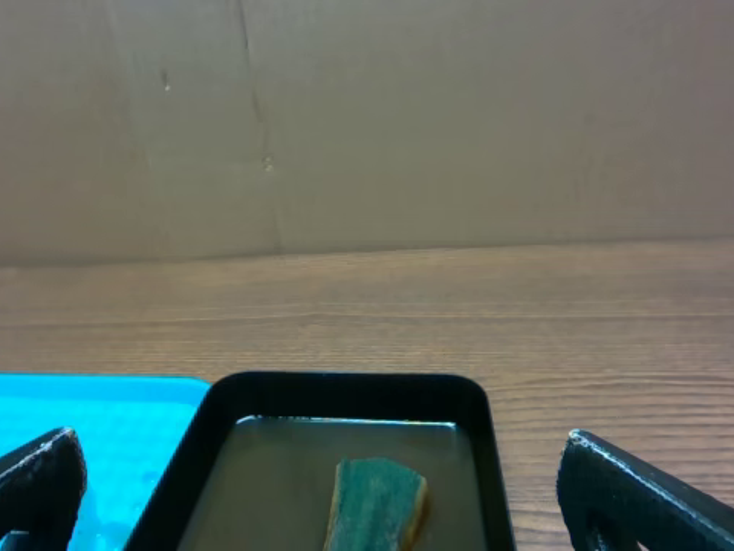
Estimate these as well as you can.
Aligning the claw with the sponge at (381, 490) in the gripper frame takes 3.4 cm to the right and 14.8 cm down.
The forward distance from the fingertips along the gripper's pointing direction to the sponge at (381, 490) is 12.5 cm.
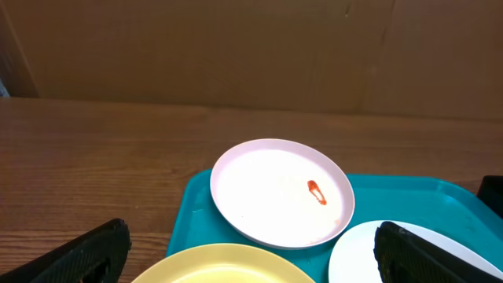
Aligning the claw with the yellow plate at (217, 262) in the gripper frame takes 3.3 cm to the left and 13.6 cm down.
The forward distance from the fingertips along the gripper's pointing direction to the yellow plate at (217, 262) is 9.5 cm.
